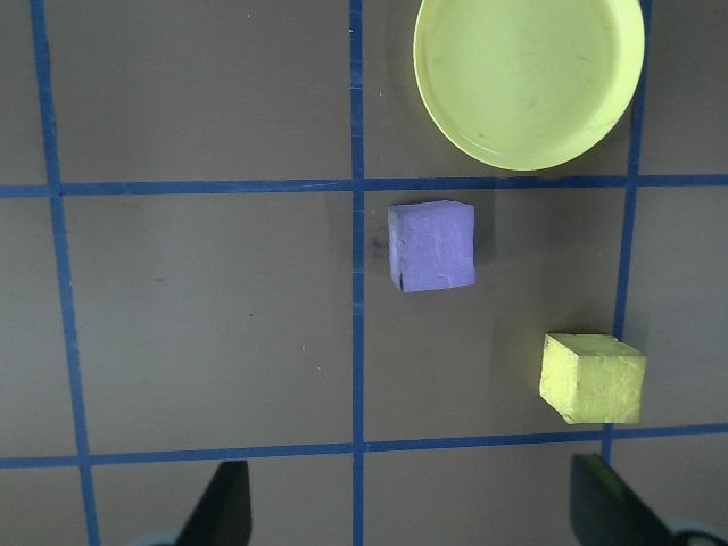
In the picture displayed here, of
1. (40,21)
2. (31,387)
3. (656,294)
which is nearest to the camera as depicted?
(40,21)

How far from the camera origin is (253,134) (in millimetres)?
425

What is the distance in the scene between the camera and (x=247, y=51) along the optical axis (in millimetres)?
412

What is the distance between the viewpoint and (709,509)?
53.6 cm

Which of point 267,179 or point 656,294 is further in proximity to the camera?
point 656,294

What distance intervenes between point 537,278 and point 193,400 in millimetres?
324

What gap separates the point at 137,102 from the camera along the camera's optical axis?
1.353ft

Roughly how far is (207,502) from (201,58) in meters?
0.375

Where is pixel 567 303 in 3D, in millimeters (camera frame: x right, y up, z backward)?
(180, -28, -478)

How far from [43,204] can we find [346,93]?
25.9 cm

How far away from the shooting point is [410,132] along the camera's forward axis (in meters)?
0.435

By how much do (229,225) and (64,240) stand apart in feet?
0.437

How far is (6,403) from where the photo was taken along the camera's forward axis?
17.74 inches

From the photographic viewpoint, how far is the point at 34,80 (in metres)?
0.403

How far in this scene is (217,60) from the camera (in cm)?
41.2

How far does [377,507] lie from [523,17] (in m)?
0.453

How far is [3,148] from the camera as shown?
1.347 ft

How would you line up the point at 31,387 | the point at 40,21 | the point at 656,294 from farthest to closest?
the point at 656,294 → the point at 31,387 → the point at 40,21

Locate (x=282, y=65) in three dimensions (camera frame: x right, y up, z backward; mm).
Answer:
(-68, 164, -416)

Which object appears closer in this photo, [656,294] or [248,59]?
[248,59]

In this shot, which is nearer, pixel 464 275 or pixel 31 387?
pixel 464 275

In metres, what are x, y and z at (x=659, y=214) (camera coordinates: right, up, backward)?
(0.259, 0.052, -0.468)

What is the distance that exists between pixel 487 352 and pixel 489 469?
0.119 metres
